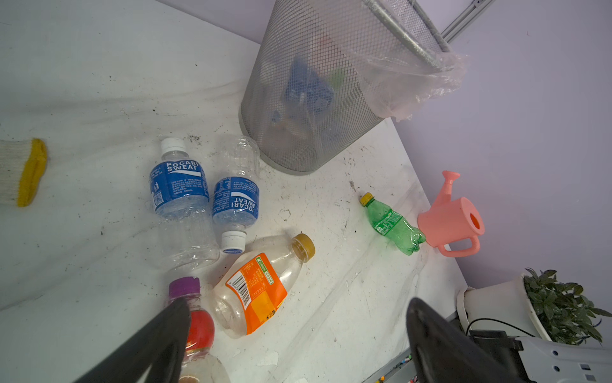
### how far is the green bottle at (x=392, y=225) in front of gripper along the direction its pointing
It's 32.5cm.

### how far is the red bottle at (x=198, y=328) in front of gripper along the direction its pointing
It's 7.5cm.

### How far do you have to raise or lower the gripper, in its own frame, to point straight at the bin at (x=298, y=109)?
It's 4.2cm up.

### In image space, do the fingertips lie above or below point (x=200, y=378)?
In the image, the fingertips are above point (x=200, y=378).

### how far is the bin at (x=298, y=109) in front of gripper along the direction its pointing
It's 27.1cm.

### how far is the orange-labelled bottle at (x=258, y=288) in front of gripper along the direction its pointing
It's 14.2cm.

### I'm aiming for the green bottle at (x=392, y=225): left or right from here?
Easy: right.

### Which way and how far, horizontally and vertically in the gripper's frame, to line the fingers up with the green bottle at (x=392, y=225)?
Shift 20.7cm right and 19.3cm down.

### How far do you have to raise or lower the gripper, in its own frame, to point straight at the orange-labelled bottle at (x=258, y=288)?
The gripper should go 15.5cm down.

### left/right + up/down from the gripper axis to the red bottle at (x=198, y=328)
It's 10.1cm left and 12.8cm down.

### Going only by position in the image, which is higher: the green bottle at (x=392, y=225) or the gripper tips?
In the image, the green bottle at (x=392, y=225) appears higher than the gripper tips.

